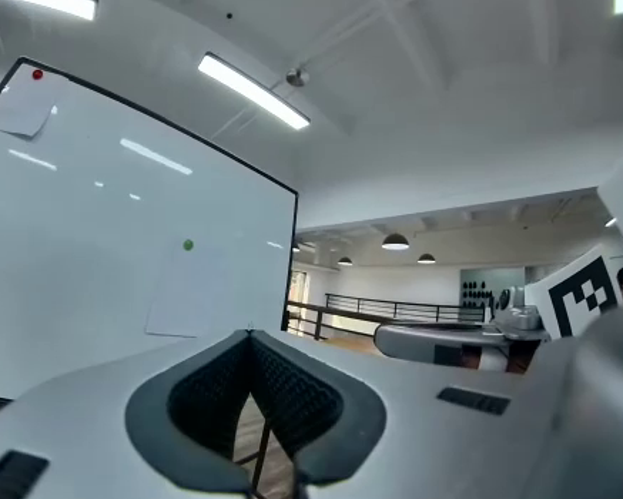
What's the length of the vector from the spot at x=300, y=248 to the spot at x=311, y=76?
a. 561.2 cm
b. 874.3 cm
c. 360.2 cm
c. 360.2 cm
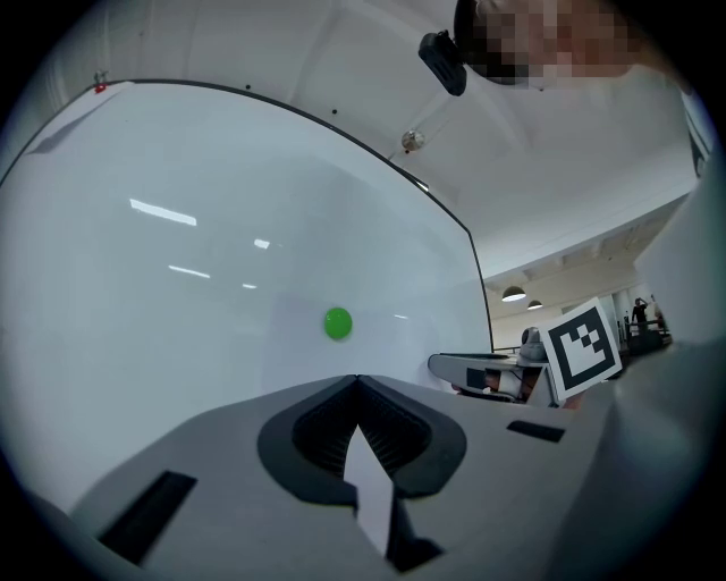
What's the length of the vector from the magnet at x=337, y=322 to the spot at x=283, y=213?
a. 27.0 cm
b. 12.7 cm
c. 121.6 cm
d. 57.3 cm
b. 12.7 cm
